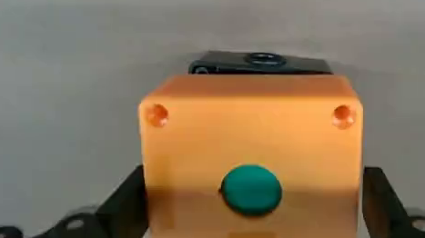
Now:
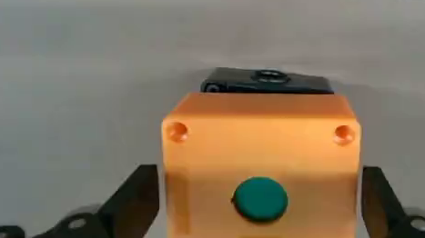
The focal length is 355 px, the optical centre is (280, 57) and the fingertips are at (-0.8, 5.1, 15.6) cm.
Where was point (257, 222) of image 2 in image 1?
[248, 215]
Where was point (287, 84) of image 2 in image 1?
[282, 66]
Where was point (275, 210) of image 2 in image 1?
[268, 202]
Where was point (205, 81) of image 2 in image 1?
[193, 63]
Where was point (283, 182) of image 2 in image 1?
[276, 170]
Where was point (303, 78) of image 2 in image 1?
[300, 60]
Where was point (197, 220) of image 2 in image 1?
[182, 213]
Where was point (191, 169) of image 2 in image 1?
[173, 156]
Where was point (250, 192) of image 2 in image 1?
[240, 181]
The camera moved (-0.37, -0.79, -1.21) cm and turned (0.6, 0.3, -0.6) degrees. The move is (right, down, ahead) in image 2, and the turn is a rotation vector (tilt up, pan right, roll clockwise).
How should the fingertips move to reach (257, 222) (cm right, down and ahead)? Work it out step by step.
In image 1: (248, 215)
Lens distortion: small
Without the rotation = (248, 215) rotated by (-0.6, -0.3, 0.6) degrees = (244, 219)
Disparity in x = 244 - 257 = -13 px
Pixels from centre = 244 - 280 = -36 px
Depth = (focal length * move right - pixels from centre * move ahead) / disparity = (355 * (-0.37) - (-36) * (-1.21)) / (-13) = (-131.35 - 43.56) / (-13) = -174.91 / (-13) = 13.5 cm
Right of the camera = (x - centre x) * depth / focal length = (257 - 280) * 13.5 / 355 = -0.9 cm
Down from the camera = (y - centre y) * depth / focal length = (222 - 57) * 13.5 / 355 = 6.3 cm
Offset = (right, down, depth) - fingertips = (-0.9, 6.3, 13.5) - (-0.8, 5.1, 15.6) = (-0.1, 1.2, -2.1) cm
Is that point where the fingertips would close? yes
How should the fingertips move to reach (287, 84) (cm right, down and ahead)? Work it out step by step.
In image 1: (282, 66)
Lens distortion: small
Without the rotation = (282, 66) rotated by (-0.6, -0.3, 0.6) degrees = (280, 70)
Disparity in y = 70 - 84 = -14 px
Pixels from centre = 70 - 57 = 13 px
Depth = (focal length * move down - pixels from centre * move ahead) / disparity = (355 * (-0.79) - 13 * (-1.21)) / (-14) = (-280.45 - (-15.73)) / (-14) = -264.72 / (-14) = 18.9 cm
Right of the camera = (x - centre x) * depth / focal length = (287 - 280) * 18.9 / 355 = 0.4 cm
Down from the camera = (y - centre y) * depth / focal length = (84 - 57) * 18.9 / 355 = 1.4 cm
Offset = (right, down, depth) - fingertips = (0.4, 1.4, 18.9) - (-0.8, 5.1, 15.6) = (1.2, -3.7, 3.3) cm
Is that point where the fingertips would close? no
